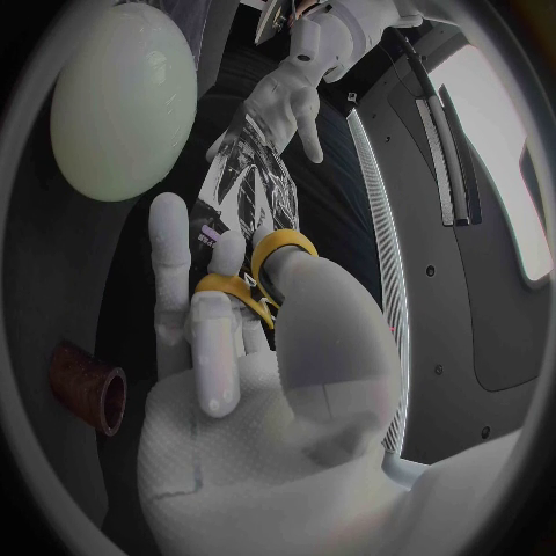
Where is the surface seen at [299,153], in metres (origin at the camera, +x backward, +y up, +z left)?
(-1.119, 0.813, -0.209)

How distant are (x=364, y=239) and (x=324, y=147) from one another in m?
0.846

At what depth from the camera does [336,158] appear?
1409mm

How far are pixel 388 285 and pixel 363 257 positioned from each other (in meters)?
0.335

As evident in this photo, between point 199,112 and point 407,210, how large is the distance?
71.87 inches

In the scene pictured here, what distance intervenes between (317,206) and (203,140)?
0.861 metres

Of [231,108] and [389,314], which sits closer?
[231,108]

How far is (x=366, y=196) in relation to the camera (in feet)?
5.086

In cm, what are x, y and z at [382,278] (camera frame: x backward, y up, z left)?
(-128.3, -1.3, -104.5)

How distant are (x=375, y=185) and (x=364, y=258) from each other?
79.8 centimetres

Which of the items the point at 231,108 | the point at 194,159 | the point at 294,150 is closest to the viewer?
the point at 194,159

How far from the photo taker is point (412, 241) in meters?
1.045

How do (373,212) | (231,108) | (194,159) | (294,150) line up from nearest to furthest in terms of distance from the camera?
1. (194,159)
2. (231,108)
3. (294,150)
4. (373,212)

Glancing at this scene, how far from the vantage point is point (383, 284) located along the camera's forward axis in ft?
4.142

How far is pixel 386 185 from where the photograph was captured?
1323 millimetres

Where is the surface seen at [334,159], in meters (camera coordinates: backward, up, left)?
(-1.377, 0.981, -0.626)

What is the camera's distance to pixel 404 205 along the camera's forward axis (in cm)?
112.9

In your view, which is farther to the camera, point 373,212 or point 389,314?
point 373,212

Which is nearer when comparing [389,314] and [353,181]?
[389,314]

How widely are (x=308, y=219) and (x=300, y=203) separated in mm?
106

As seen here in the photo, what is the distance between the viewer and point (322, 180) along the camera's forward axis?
1.198 m

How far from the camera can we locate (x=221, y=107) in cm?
83.2

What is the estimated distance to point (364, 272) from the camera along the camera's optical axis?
4.034ft
